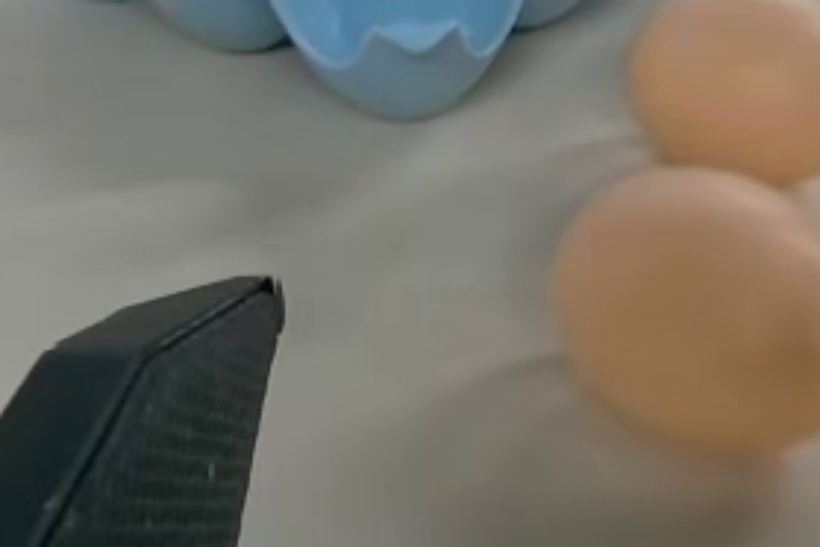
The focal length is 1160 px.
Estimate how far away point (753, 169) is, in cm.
22.0
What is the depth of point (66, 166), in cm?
22.6
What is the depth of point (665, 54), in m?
0.219
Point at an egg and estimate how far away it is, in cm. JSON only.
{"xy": [718, 319], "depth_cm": 15.4}
